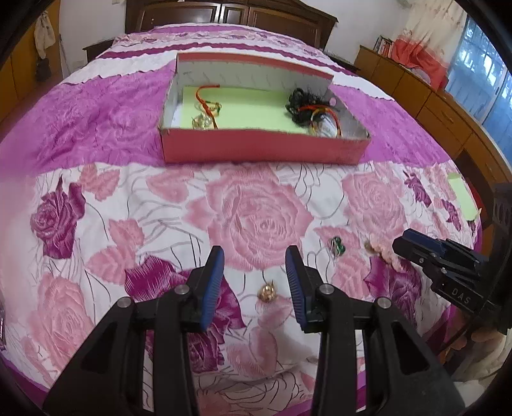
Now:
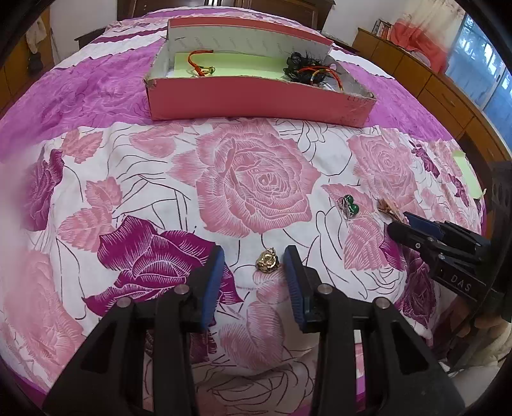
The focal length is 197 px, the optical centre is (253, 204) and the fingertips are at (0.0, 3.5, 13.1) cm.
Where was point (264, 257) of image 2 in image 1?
[264, 289]
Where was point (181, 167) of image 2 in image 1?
[194, 213]
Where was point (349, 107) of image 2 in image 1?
[345, 149]
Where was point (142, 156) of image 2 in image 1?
[159, 201]
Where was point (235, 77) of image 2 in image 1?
[240, 130]
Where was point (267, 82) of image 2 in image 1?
[270, 134]
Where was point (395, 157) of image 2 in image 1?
[386, 192]
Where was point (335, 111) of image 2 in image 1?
[331, 153]
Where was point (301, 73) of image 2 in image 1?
[301, 111]
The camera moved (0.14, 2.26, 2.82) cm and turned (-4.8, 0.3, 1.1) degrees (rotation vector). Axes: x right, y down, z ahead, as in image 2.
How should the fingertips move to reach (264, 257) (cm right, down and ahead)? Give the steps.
Same point in image 1: (264, 289)
Lens distortion: too large to triangulate
Estimated depth ≈ 11.5 cm
Right of the camera = (x − centre x) × depth / focal length = (264 − 253) × 11.5 / 197 = 0.6 cm
Down from the camera = (y − centre y) × depth / focal length = (257 − 204) × 11.5 / 197 = 3.1 cm
From the fingertips = (right, down, depth) − fingertips = (0.6, 3.1, 11.5) − (0.0, 3.5, 13.1) = (0.6, -0.4, -1.6) cm
Would closing now pinch that exact spot? yes
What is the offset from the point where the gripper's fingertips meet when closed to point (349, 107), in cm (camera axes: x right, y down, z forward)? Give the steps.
Same point in image 1: (345, 149)
Lens distortion: too large to triangulate
Estimated depth ≈ 19.4 cm
Right of the camera ≈ 11.6 cm
Down from the camera ≈ -11.5 cm
From the fingertips = (right, down, depth) − fingertips = (11.6, -11.5, 19.4) − (0.0, 3.5, 13.1) = (11.6, -15.0, 6.3) cm
Would closing now pinch that exact spot? no
